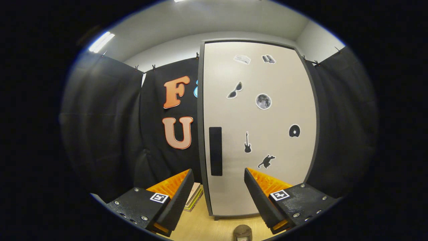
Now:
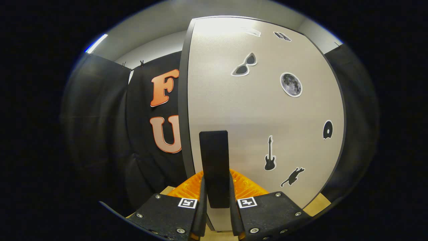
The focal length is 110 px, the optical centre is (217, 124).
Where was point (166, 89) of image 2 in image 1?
[178, 94]
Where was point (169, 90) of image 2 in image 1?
[180, 95]
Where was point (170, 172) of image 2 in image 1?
[176, 166]
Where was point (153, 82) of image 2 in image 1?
[165, 86]
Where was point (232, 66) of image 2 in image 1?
[227, 92]
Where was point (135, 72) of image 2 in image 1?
[147, 76]
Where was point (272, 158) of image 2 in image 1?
[248, 145]
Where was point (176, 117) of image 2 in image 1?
[187, 118]
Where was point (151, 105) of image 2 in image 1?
[164, 107]
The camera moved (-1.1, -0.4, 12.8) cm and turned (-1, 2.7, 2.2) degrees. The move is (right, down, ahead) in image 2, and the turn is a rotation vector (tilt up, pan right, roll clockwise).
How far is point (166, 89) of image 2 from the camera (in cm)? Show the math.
In image 1: (178, 94)
Lens distortion: too large to triangulate
Depth by eye ≈ 69.1 cm
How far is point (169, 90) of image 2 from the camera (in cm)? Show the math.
In image 1: (180, 95)
Lens distortion: too large to triangulate
Depth by eye ≈ 68.6 cm
